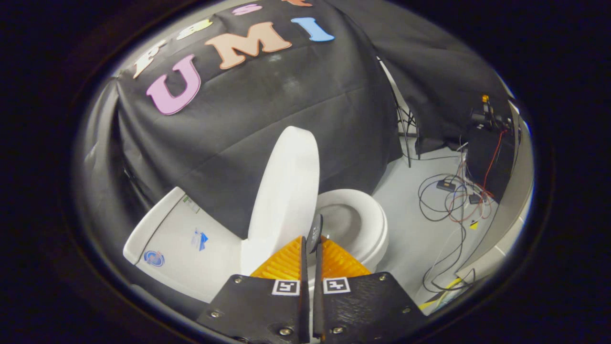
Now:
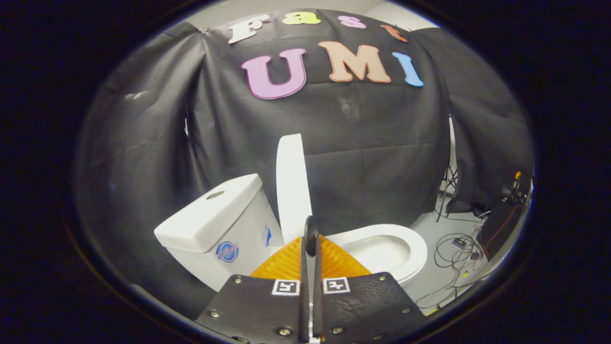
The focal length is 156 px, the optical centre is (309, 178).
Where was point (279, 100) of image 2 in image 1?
[185, 108]
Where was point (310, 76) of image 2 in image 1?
[203, 75]
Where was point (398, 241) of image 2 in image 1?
[347, 205]
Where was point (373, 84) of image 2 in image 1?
[272, 54]
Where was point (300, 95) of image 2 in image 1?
[200, 96]
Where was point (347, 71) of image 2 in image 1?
[237, 54]
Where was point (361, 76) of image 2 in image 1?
[254, 53]
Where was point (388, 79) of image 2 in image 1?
[288, 44]
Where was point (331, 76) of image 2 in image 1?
[222, 66]
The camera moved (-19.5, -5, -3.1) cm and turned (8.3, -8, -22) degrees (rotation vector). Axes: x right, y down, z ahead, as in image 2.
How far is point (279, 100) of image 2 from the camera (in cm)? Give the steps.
Match in image 1: (185, 108)
Lens distortion: too large to triangulate
Depth by eye ≈ 65.0 cm
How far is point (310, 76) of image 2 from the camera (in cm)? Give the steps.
Match in image 1: (203, 75)
Lens distortion: too large to triangulate
Depth by eye ≈ 60.6 cm
